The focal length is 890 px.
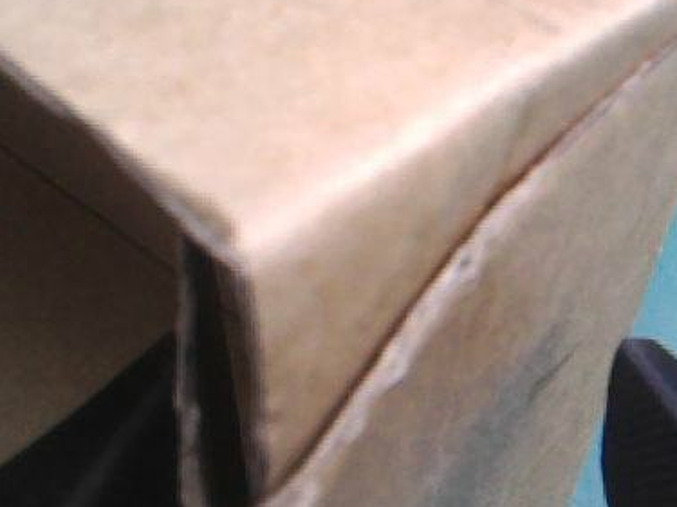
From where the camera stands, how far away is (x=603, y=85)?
89mm

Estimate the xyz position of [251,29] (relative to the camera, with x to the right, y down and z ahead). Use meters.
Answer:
(-0.008, -0.020, 0.080)

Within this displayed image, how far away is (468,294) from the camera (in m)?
0.09

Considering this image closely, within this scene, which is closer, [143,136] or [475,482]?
[143,136]

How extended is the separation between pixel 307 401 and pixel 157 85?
2.9 centimetres

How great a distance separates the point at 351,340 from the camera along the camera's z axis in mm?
76

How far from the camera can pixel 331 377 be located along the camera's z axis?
0.08m

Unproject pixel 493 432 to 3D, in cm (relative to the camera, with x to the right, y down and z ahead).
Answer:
(2.1, 2.4, 12.2)

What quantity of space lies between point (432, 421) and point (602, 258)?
0.125 ft

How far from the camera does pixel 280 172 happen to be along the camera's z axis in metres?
0.07

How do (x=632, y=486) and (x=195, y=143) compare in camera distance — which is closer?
(x=195, y=143)

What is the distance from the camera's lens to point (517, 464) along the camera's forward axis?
14.4 centimetres

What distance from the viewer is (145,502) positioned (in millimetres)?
99

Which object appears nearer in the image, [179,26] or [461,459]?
[179,26]

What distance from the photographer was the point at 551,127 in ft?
0.28

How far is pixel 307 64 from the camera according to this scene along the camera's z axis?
77mm

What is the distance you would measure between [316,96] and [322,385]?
24 millimetres

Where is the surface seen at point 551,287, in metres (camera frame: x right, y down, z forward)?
(0.026, 0.004, 0.108)

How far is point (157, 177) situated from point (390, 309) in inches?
0.96

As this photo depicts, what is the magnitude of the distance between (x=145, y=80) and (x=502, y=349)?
0.05 meters

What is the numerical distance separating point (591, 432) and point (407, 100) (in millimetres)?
132
